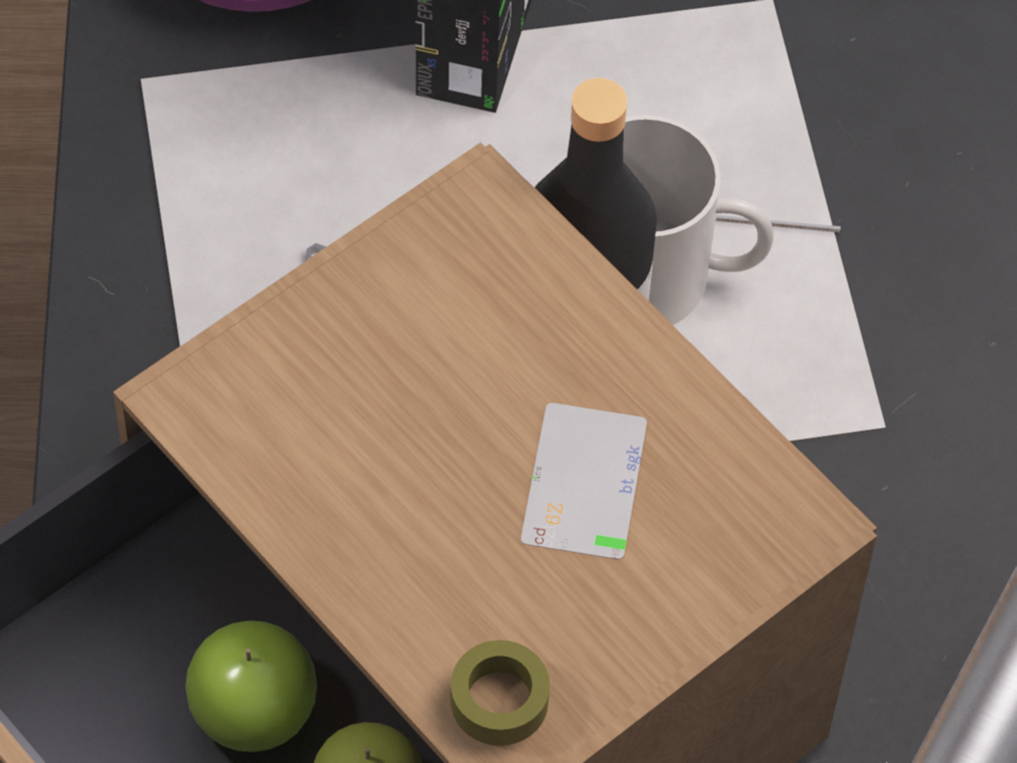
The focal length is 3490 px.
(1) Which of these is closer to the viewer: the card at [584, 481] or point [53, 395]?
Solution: card at [584, 481]
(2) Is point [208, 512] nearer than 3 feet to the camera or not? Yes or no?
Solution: No
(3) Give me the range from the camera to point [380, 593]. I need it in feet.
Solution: 5.9
